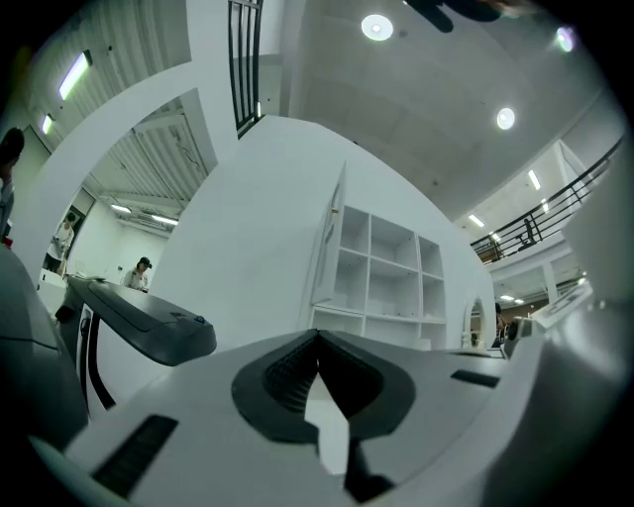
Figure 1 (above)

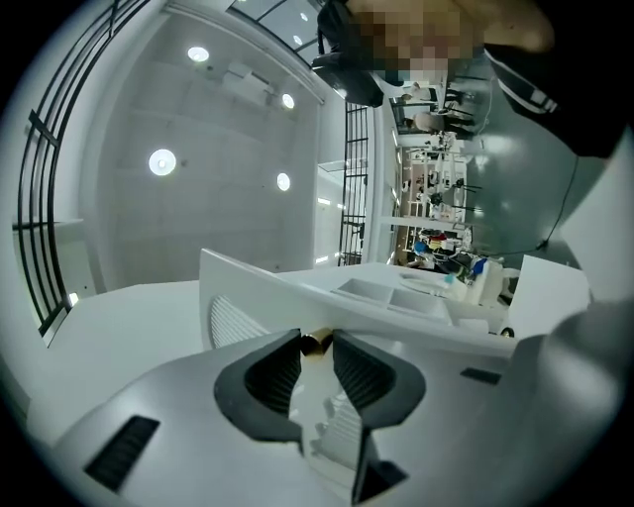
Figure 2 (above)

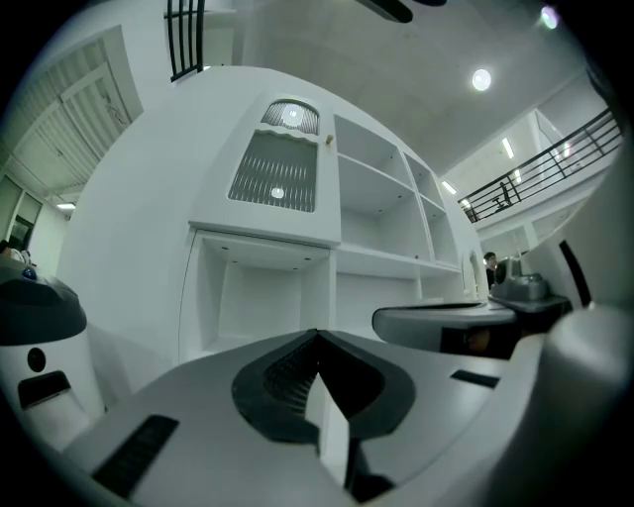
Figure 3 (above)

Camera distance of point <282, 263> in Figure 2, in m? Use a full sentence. The camera sees point <282, 263> in Figure 2 at a depth of 6.30 m.
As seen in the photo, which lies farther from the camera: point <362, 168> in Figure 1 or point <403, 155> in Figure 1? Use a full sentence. When point <362, 168> in Figure 1 and point <403, 155> in Figure 1 are compared by camera distance, the farther is point <403, 155> in Figure 1.
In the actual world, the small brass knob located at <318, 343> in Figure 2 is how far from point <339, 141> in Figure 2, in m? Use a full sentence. The direct distance between the small brass knob located at <318, 343> in Figure 2 and point <339, 141> in Figure 2 works out to 6.67 m.
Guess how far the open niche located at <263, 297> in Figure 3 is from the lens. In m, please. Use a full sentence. The estimated depth of the open niche located at <263, 297> in Figure 3 from the camera is 0.48 m.
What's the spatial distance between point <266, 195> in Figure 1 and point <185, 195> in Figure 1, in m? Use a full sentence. The straight-line distance between point <266, 195> in Figure 1 and point <185, 195> in Figure 1 is 2.31 m.
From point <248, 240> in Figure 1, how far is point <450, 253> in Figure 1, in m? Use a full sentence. Between point <248, 240> in Figure 1 and point <450, 253> in Figure 1, the distance is 2.15 m.
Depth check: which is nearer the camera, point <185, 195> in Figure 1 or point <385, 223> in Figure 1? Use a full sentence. Of point <185, 195> in Figure 1 and point <385, 223> in Figure 1, the shallower in depth is point <385, 223> in Figure 1.
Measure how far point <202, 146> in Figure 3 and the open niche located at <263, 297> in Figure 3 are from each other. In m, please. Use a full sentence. distance from point <202, 146> in Figure 3 to the open niche located at <263, 297> in Figure 3 is roughly 0.83 m
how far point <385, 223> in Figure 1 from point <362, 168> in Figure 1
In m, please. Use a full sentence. distance from point <385, 223> in Figure 1 to point <362, 168> in Figure 1 is roughly 1.02 m
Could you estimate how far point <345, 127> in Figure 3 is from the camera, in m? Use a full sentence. Looking through the camera, point <345, 127> in Figure 3 is about 0.57 m away.
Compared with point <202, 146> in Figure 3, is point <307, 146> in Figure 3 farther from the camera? No.
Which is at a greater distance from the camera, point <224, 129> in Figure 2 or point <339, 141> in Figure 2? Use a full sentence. As for point <224, 129> in Figure 2 and point <339, 141> in Figure 2, the farther away is point <339, 141> in Figure 2.
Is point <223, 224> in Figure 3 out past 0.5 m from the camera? No.
